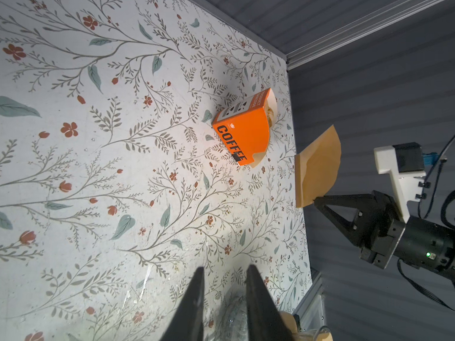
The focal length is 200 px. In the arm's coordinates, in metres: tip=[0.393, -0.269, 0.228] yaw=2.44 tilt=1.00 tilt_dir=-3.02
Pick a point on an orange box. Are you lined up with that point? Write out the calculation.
Orange box: at (244, 133)
Where the gripper would land if it went straight down: (93, 236)
Error right in the image: about 0.206 m
Error up in the image: about 0.154 m
Image right, in the arm's axes = (cos(yaw), sin(yaw)) = (cos(2.44), sin(2.44)) = (-0.764, 0.645)
Image up, in the arm's axes = (-sin(yaw), cos(yaw)) = (-0.645, -0.764)
Move = error right * image right + error up * image up = 0.206 * (-0.764, 0.645) + 0.154 * (-0.645, -0.764) = (-0.257, 0.015) m
New position = tip + move = (0.393, -0.269) + (-0.257, 0.015) = (0.136, -0.254) m
Distance to move = sqrt((-0.257)^2 + 0.015^2) = 0.257 m
Lined up (within 0.02 m)? 0.257 >= 0.02, so no
